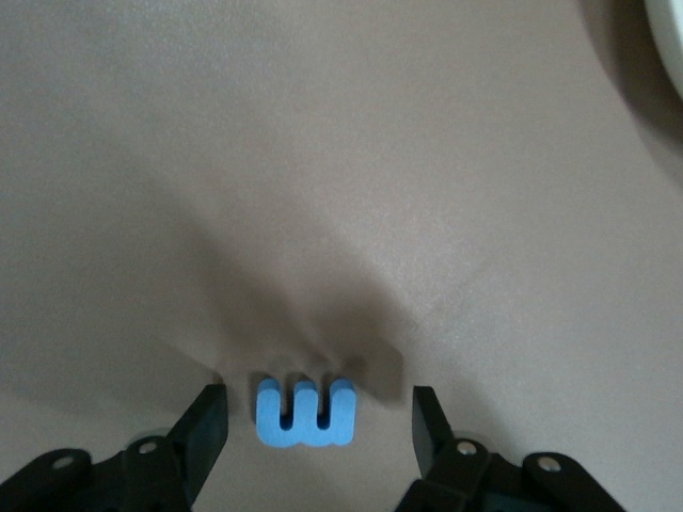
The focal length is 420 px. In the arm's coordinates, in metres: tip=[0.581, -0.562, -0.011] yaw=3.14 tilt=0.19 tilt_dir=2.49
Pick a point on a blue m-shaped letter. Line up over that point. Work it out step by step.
Blue m-shaped letter: at (302, 426)
Going straight down, the gripper lands at: (318, 416)
Offset right in the picture ≈ -0.007 m
Offset up in the picture ≈ 0.003 m
Picture right, in the arm's axes = (cos(yaw), sin(yaw)) = (cos(3.14), sin(3.14)) = (-1.000, 0.002)
Picture up, in the arm's axes = (-sin(yaw), cos(yaw)) = (-0.002, -1.000)
Move = offset right × picture right + offset up × picture up = -0.007 × (-1.000, 0.002) + 0.003 × (-0.002, -1.000) = (0.007, -0.003) m
Target = tip + move = (0.581, -0.562) + (0.007, -0.003) = (0.588, -0.565) m
Length of the move = √(0.007² + (-0.003)²) = 0.008 m
Lined up already (within 0.02 m)? 0.008 < 0.02, so yes
